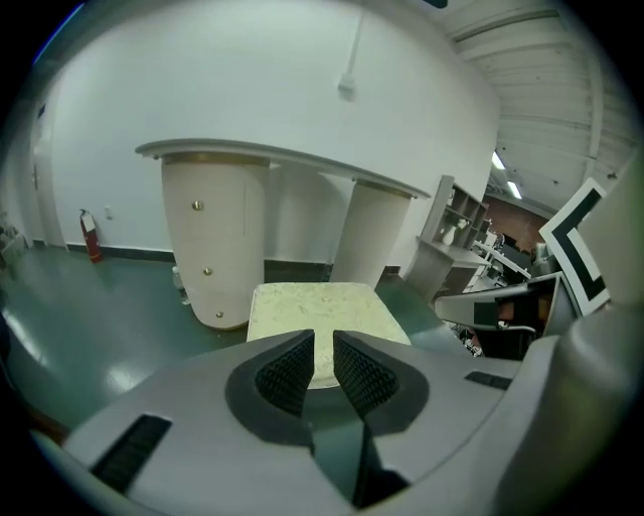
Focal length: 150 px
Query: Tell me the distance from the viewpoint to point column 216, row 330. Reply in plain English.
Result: Along the camera's viewing axis, point column 216, row 330 is 59.6 cm out.
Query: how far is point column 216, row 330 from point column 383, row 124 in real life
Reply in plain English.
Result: From point column 383, row 124 to point column 216, row 330 it is 156.2 cm.
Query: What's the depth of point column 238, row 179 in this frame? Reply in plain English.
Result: The range from the camera to point column 238, row 179 is 38.5 cm.
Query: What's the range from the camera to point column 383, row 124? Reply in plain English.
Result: Point column 383, row 124 appears at a camera distance of 79.9 cm.
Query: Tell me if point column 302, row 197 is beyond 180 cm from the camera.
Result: No.
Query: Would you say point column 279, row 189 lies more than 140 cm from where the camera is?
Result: No.
